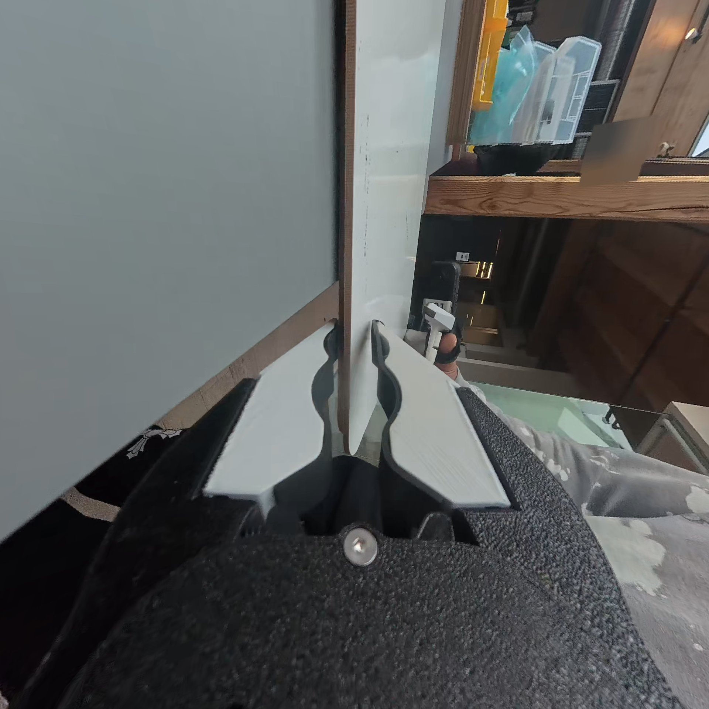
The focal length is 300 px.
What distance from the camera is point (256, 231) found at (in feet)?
0.218

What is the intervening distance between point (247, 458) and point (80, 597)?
33 mm

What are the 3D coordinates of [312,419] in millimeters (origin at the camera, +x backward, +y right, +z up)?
(-82, -12, -18)

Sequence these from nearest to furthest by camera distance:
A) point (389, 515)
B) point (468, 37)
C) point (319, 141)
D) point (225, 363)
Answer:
point (225, 363), point (319, 141), point (389, 515), point (468, 37)

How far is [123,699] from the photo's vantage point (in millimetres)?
37

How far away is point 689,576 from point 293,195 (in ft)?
1.345

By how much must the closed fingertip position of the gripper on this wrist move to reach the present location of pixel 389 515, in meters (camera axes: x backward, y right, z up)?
(-0.201, 0.041, -0.206)

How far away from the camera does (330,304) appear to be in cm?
188.3

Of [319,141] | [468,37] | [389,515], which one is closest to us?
[319,141]

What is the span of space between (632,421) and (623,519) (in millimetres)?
2394

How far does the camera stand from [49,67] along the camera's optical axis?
2.9 cm

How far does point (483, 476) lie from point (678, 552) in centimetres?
36.0

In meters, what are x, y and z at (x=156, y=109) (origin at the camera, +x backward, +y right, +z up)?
(-0.040, -0.027, 0.033)

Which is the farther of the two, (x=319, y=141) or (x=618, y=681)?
(x=319, y=141)

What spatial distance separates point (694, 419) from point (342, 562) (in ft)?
9.444

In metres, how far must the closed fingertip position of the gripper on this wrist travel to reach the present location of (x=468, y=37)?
1.076

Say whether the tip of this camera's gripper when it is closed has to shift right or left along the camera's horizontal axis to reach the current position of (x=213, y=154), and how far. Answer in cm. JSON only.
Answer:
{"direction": "left", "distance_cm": 2.4}

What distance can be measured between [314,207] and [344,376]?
0.226 feet

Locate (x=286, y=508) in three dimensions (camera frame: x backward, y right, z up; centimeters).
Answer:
(-6.7, -1.5, -3.4)

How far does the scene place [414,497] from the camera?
0.068 m

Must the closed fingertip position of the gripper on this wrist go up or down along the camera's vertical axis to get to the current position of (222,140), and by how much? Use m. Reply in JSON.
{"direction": "up", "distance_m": 0.023}

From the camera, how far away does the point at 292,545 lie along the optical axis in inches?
2.04

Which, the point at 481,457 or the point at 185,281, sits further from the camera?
the point at 481,457

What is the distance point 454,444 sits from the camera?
0.075 m

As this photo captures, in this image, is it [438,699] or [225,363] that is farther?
[225,363]

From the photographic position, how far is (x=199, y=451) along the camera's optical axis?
2.85 inches

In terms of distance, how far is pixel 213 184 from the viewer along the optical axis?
5.3cm
